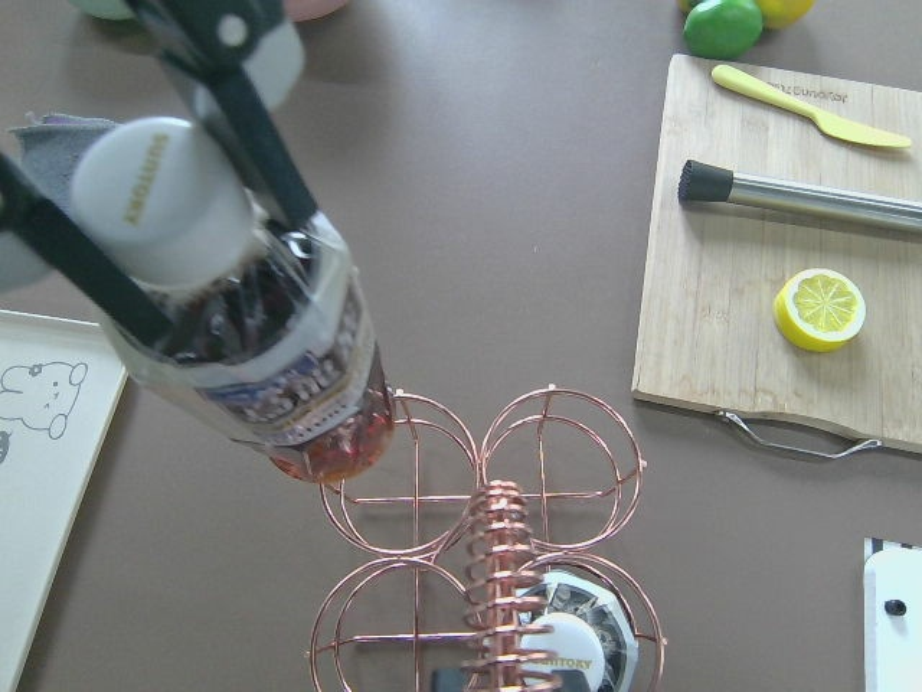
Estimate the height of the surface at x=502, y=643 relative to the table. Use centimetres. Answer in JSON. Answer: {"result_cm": 17.2}
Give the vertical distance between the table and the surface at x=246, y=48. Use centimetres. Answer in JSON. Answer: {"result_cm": 36.8}
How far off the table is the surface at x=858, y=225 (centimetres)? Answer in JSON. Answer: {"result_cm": 1.6}
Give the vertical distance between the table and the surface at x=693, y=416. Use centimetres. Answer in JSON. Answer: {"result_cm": 0.0}
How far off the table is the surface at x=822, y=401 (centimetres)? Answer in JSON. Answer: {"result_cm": 1.6}
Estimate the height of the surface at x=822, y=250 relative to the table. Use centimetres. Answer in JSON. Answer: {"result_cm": 1.5}
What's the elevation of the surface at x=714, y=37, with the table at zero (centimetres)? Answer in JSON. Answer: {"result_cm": 2.9}
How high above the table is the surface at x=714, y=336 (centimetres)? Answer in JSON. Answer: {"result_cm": 1.6}
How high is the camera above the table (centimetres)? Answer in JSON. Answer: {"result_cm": 47.4}
